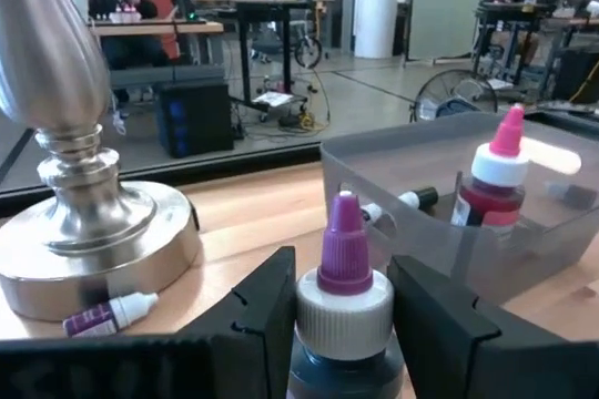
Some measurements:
[request] If I put my fingers on the right side of the white collar at (343, 316), from the camera's view, are they between the white collar at (343, 316) and the tiny purple bottle at (112, 316)?
A) yes
B) no
[reply] B)
[request] If a scanner swept across the photo starting from its right edge, which would it reach first, the purple cap at (344, 246) or the tiny purple bottle at (112, 316)?
A) the tiny purple bottle
B) the purple cap
[reply] B)
[request] If I add a logo on one half, which half keeps it off the part of the box at (534, 211), left or right?
A) right
B) left
[reply] B)
